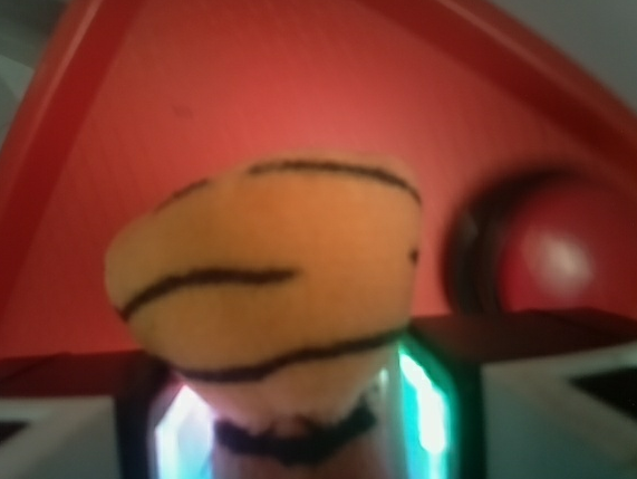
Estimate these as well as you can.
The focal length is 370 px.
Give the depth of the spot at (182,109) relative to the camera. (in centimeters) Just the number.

14.7

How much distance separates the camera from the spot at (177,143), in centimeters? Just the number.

14.8

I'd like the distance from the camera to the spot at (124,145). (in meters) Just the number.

0.146

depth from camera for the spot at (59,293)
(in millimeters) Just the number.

148

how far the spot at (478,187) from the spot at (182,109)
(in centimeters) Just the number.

13.2

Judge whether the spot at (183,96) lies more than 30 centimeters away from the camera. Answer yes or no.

No

